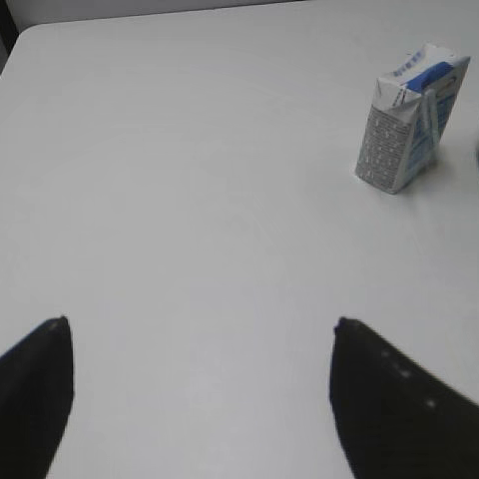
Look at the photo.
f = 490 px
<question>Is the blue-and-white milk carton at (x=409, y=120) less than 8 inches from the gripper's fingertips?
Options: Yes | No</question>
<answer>No</answer>
